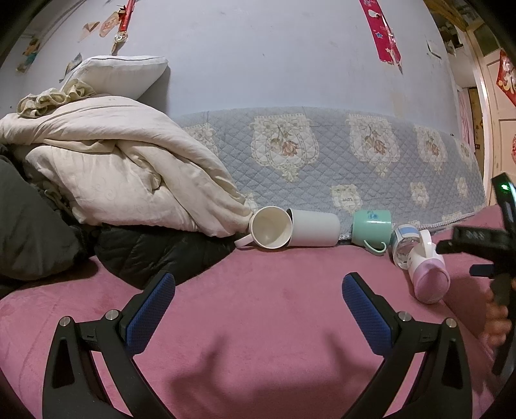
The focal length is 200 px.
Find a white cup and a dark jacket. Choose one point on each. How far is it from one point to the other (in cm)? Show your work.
White cup: at (314, 227), depth: about 38.1 cm
Dark jacket: at (154, 254), depth: about 25.9 cm
Difference across the image: about 26.5 cm
Depth difference = 38.1 - 25.9 = 12.2 cm
Total distance = sqrt(difference across the image^2 + depth difference^2) = sqrt(26.5^2 + 12.2^2) = 29.2 cm
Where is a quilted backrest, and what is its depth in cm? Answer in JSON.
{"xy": [322, 154], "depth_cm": 52.4}
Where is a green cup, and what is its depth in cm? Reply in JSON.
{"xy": [370, 227], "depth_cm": 37.1}
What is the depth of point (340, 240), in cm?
44.4
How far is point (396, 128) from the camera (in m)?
0.495
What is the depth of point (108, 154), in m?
0.249
